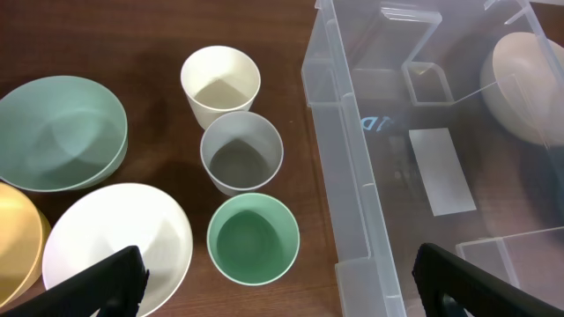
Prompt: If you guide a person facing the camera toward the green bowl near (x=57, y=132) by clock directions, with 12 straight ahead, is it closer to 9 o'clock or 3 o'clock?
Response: 3 o'clock

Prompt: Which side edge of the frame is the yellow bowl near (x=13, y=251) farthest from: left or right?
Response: right

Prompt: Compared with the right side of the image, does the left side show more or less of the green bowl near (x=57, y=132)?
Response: more

